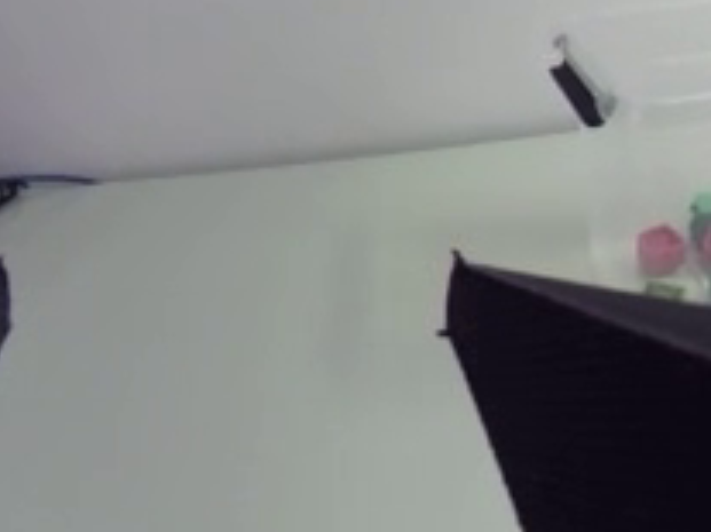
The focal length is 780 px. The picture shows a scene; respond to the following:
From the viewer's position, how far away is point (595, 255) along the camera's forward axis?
55.1 centimetres

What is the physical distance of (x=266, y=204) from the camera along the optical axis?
28.50 inches

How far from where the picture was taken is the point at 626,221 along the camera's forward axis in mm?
441

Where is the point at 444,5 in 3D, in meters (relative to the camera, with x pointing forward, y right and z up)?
(0.718, 0.091, 0.247)

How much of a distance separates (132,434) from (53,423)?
0.192 ft

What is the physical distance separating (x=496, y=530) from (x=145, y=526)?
185 millimetres

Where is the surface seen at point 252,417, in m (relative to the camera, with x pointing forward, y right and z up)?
(0.478, -0.061, -0.095)

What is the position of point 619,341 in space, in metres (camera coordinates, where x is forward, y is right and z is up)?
(0.074, 0.026, -0.008)

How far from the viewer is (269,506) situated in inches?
16.33

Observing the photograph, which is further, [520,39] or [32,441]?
[520,39]

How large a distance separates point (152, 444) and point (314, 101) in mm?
421

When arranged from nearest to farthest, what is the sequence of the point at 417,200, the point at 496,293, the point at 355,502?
1. the point at 496,293
2. the point at 355,502
3. the point at 417,200

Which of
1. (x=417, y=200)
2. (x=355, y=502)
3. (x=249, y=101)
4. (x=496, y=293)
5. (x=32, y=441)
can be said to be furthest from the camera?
(x=249, y=101)

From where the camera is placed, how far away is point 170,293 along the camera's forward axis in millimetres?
610

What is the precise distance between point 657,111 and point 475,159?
1.294 ft

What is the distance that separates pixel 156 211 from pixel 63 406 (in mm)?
286

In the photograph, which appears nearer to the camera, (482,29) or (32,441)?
(32,441)

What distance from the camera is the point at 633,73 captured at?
0.514 metres

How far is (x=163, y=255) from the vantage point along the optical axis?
662 mm

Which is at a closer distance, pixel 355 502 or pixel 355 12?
pixel 355 502

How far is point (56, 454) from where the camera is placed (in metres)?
0.456

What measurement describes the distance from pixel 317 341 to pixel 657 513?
477 millimetres

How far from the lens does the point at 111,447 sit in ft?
1.512
